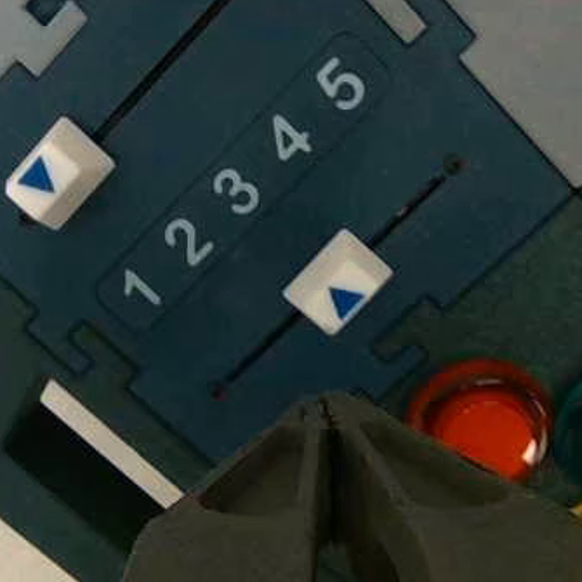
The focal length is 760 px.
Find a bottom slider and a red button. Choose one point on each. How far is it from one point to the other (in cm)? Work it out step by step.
Bottom slider: at (337, 282), depth ≈ 14.6 cm
Red button: at (480, 416), depth ≈ 16.1 cm
Gap in the image plane ≈ 4.2 cm
Depth gap = 16.1 − 14.6 = 1.5 cm
Distance = √(gap in the image plane² + depth gap²) = √(4.2² + 1.5²) = 4.5 cm
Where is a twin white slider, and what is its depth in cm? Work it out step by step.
Position in the image: (58, 172)
Opposite edges: (24, 214), (90, 140)
Size in the image = √((90 − 24)² + (214 − 140)²) = 99 px
Real size ≈ 1.9 cm
Distance from the camera = focal length × real size / size in the image = 760 × 1.9 / 99 = 14.6 cm
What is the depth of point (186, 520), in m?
0.086
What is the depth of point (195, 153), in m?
0.154
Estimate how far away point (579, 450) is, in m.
0.165
